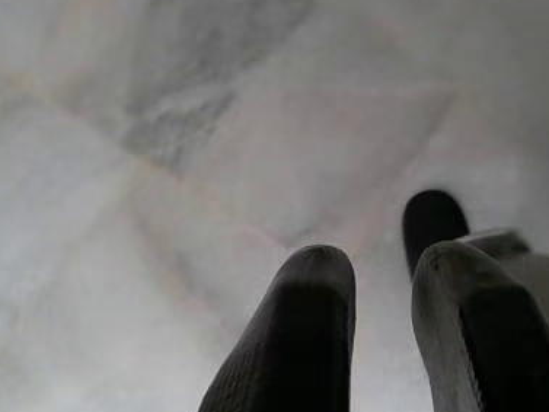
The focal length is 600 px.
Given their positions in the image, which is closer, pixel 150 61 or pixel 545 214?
pixel 545 214

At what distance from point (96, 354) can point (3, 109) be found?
311 mm

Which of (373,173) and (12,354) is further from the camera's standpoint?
(12,354)

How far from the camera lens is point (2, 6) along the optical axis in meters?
0.743

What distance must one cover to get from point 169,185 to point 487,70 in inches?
15.00

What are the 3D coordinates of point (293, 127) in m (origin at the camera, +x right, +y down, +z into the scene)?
(0.022, -0.089, 0.673)

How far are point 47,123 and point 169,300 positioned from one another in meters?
0.254

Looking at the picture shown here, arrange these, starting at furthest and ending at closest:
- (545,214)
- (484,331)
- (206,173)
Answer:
(206,173)
(545,214)
(484,331)

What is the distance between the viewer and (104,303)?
2.372ft

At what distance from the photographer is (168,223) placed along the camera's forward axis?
2.309ft

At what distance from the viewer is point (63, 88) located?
726 mm

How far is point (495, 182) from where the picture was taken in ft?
2.069

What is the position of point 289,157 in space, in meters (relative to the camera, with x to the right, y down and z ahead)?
(0.017, -0.054, 0.675)

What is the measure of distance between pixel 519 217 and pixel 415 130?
14.9 centimetres

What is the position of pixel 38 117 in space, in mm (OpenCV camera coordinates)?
(-275, -104, 733)

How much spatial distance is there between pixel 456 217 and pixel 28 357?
536 mm

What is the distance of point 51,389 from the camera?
74.2cm

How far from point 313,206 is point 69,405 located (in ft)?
1.262

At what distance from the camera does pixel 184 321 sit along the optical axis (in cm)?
70.4

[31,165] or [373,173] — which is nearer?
[373,173]

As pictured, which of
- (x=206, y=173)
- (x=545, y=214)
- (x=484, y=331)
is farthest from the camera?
(x=206, y=173)

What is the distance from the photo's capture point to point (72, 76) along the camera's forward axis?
0.724 metres

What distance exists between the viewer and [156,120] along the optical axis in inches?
27.73
